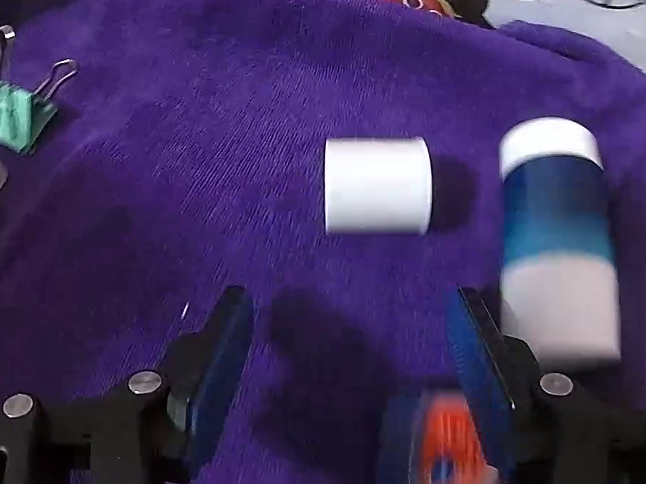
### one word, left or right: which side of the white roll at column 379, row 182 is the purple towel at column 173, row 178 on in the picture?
Left

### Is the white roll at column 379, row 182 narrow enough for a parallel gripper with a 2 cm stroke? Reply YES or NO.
NO

